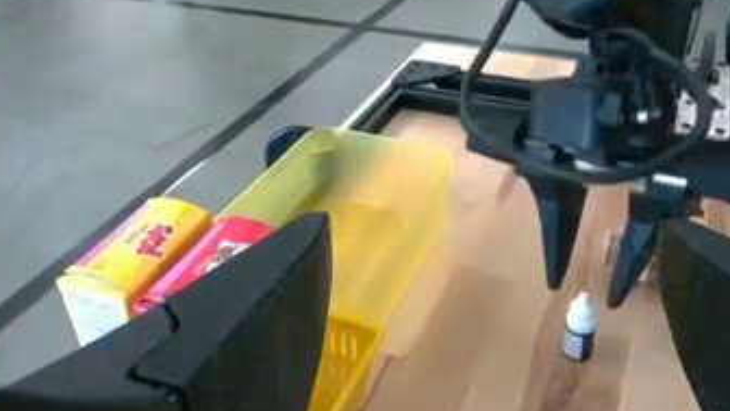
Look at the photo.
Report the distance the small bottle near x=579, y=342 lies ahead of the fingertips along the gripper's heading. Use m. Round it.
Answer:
0.27
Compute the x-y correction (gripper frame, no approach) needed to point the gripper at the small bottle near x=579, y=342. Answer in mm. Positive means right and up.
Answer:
(+81, -225)
